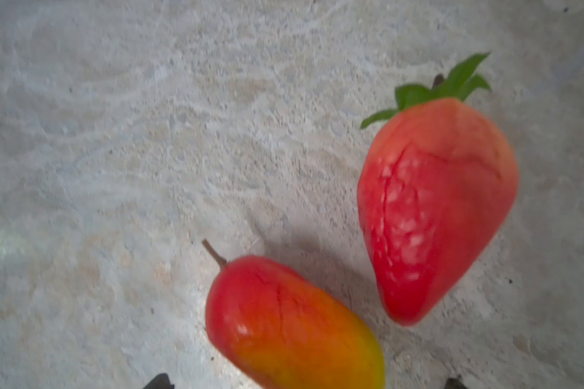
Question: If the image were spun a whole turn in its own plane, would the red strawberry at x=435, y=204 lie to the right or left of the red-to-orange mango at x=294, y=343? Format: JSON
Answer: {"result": "right"}

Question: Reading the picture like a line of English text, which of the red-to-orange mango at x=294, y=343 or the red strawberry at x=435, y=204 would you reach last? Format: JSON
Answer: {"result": "the red strawberry"}

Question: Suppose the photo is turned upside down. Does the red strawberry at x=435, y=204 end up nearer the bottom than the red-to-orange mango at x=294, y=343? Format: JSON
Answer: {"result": "yes"}

